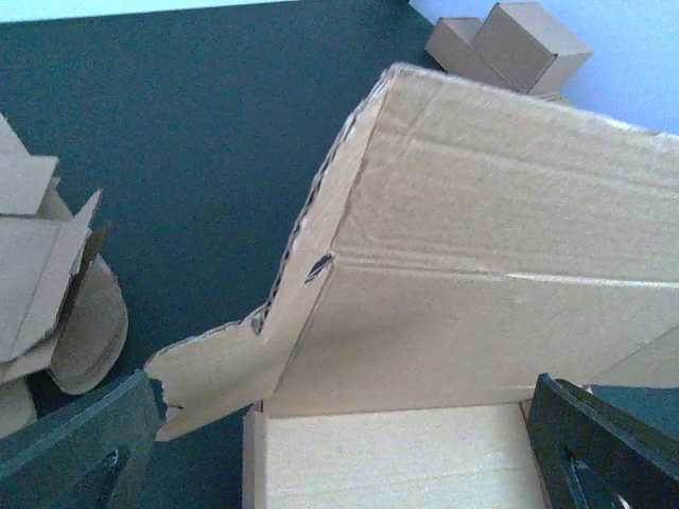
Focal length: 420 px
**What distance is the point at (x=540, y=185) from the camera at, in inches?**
Around 4.0 inches

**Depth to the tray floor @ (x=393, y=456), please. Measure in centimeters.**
Around 22.0 centimeters

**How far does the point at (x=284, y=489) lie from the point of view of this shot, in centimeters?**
Around 19.7 centimeters

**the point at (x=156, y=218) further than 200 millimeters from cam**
Yep

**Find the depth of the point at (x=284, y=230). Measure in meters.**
Around 0.356 meters

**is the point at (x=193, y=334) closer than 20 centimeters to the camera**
Nope

